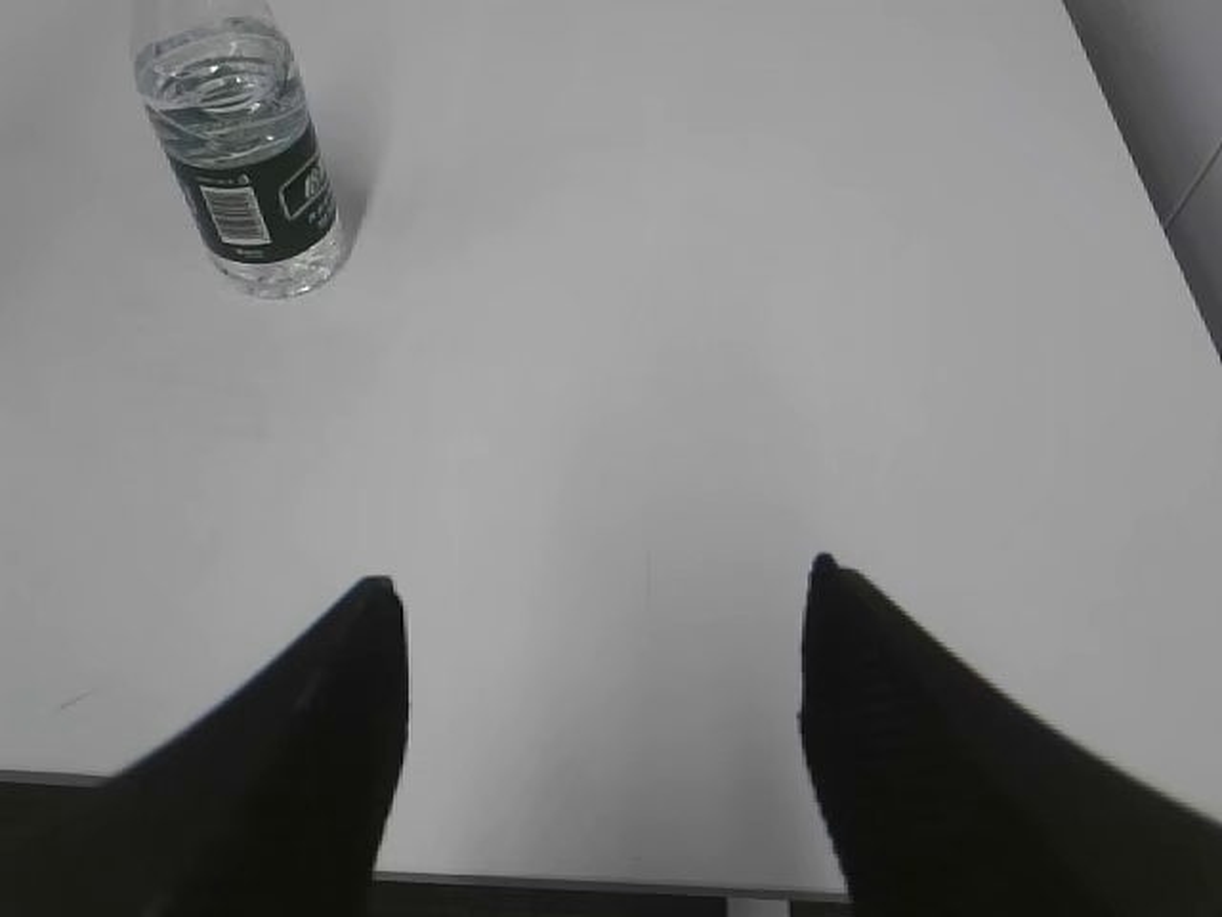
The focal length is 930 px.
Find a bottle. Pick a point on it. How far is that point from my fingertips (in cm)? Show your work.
Where the fingertips would meet: pixel (606, 620), depth ≈ 12.1 cm
Bottle: pixel (245, 153), depth ≈ 37.1 cm
Ahead = object depth − fingertip depth = 37.1 − 12.1 = 25.0 cm
Right of the fingertips ≈ -14.4 cm
Down from the fingertips ≈ -13.1 cm
Total distance = √(ahead² + right² + down²) = √(25.0² + (-14.4)² + (-13.1)²) = 31.7 cm
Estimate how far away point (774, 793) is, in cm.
32.0
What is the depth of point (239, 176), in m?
0.377
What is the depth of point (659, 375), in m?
0.424
